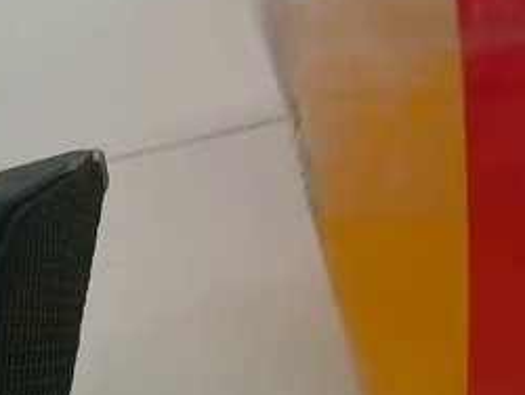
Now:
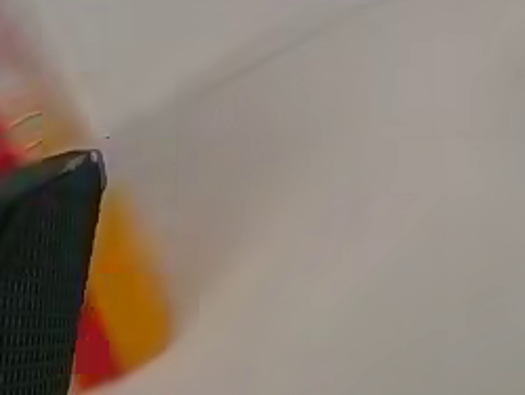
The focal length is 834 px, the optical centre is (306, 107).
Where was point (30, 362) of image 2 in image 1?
on the gripper
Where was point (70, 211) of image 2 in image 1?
on the gripper
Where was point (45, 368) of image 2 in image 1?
on the gripper
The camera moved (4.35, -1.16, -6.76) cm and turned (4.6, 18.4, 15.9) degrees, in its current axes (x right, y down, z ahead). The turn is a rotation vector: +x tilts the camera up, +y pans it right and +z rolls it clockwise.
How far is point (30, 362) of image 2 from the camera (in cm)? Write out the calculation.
Match in image 1: it moves with the camera, so can't triangulate
Depth ≈ 7.6 cm
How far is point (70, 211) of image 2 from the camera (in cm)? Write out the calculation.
Match in image 1: it moves with the camera, so can't triangulate
Depth ≈ 9.1 cm
